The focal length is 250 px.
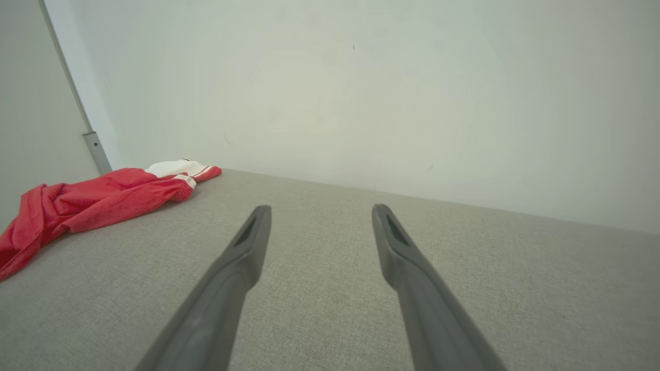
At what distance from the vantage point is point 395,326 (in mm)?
205

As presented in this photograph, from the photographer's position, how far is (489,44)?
42.5 cm

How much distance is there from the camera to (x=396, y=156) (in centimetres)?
56.8

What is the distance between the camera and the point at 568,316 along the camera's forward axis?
206mm

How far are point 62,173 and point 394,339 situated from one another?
117.1cm

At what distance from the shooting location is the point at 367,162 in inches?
23.54

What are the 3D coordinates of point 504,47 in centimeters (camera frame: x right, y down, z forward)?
(29.7, -23.3, 41.9)

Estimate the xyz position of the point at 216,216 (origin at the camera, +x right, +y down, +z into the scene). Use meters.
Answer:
(-0.161, 0.046, 0.359)

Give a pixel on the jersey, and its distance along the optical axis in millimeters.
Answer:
[92,201], 363 millimeters

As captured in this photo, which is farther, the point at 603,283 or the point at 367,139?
the point at 367,139

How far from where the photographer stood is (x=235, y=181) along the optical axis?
48.6cm

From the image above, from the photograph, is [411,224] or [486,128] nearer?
[411,224]

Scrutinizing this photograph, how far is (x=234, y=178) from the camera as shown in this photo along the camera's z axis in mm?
505

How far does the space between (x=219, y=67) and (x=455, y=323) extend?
0.75 metres

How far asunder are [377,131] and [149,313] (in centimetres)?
49.1

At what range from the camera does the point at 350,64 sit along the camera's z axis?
52.7cm

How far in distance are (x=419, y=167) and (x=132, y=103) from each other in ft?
3.12

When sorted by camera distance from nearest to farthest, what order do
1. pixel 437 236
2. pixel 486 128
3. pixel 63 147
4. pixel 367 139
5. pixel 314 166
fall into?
pixel 437 236
pixel 486 128
pixel 367 139
pixel 314 166
pixel 63 147
